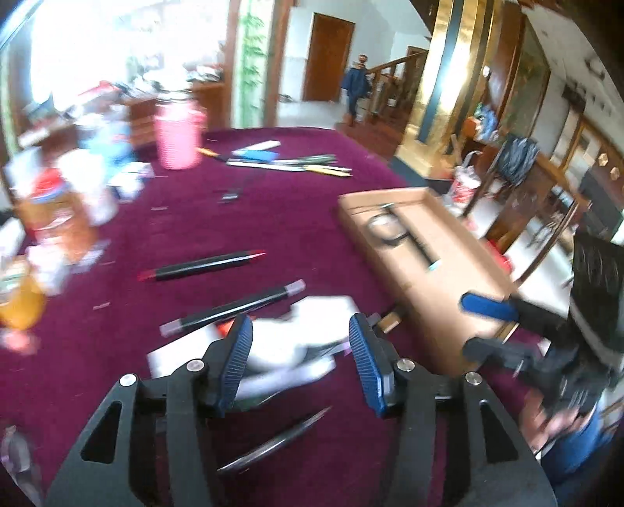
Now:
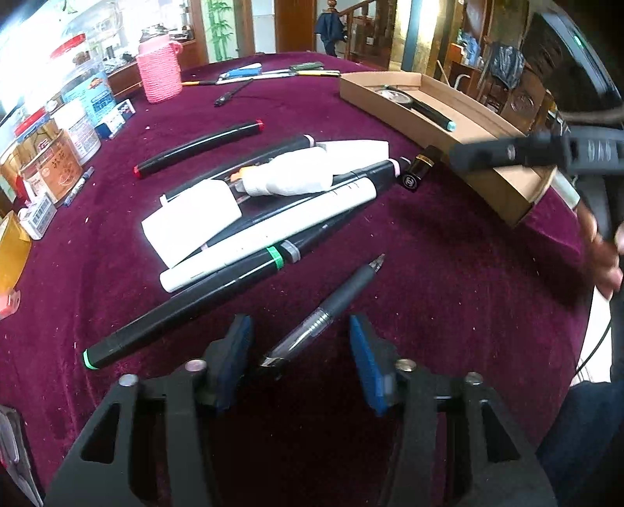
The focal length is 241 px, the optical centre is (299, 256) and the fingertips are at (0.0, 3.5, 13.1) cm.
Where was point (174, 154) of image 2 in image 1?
[176, 272]
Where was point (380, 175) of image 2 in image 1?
[339, 355]
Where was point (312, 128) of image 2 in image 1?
[301, 266]
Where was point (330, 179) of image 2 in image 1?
[300, 353]
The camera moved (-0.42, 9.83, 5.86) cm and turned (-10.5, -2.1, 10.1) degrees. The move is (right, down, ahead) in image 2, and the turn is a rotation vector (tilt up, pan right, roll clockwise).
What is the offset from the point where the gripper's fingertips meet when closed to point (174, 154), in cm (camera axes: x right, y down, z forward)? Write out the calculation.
In image 1: (176, 272)
Lens distortion: too large to triangulate
Depth ≈ 20.6 cm
Right of the camera ≈ -12.8 cm
Down from the camera ≈ -10.4 cm
From the fingertips = (right, down, depth) - fingertips = (-12.8, -10.4, 20.6) - (0.0, 3.5, 13.1) = (-12.8, -13.9, 7.5) cm
Between the fingers? no
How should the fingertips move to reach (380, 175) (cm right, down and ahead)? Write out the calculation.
In image 1: (339, 355)
Lens distortion: too large to triangulate
Depth ≈ 14.9 cm
Right of the camera ≈ 5.4 cm
Down from the camera ≈ -5.5 cm
From the fingertips = (right, down, depth) - fingertips = (5.4, -5.5, 14.9) - (0.0, 3.5, 13.1) = (5.4, -9.0, 1.8) cm
Between the fingers? no
